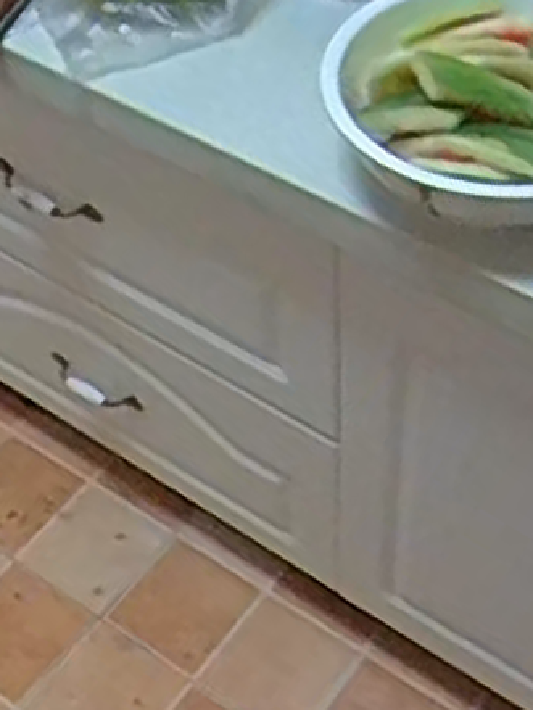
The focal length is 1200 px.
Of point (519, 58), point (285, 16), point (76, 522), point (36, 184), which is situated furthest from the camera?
point (76, 522)

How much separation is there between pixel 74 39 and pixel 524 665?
0.742 m

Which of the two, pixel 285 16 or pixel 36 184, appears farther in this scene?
pixel 36 184

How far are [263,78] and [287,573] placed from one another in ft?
2.233

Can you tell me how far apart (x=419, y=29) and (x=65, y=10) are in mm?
300

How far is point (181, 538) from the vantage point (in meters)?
1.512

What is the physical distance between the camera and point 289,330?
106.5 centimetres

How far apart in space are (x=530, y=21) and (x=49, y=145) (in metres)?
0.458

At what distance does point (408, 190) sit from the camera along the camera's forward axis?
0.796 metres

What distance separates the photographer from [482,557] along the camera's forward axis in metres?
1.122

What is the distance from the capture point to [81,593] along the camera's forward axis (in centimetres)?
149.1

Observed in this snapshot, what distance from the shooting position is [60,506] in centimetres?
157.1

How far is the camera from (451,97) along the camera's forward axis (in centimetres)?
80.0

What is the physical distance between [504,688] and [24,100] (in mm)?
763

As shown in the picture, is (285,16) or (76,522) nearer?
(285,16)

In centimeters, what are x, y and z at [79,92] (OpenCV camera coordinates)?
(-15.0, -21.1, 98.1)

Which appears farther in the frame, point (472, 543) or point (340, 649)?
point (340, 649)

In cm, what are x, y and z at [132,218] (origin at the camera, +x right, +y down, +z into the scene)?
(-12.1, -12.4, 110.3)

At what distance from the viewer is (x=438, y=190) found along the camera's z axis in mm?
766

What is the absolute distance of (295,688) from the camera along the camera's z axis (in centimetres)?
138.4

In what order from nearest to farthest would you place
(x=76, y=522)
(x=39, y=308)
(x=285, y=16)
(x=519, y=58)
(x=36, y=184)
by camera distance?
(x=519, y=58) < (x=285, y=16) < (x=36, y=184) < (x=39, y=308) < (x=76, y=522)

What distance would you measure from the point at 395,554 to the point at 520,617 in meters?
0.141

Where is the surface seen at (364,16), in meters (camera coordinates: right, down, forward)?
(0.069, -0.237, 0.850)
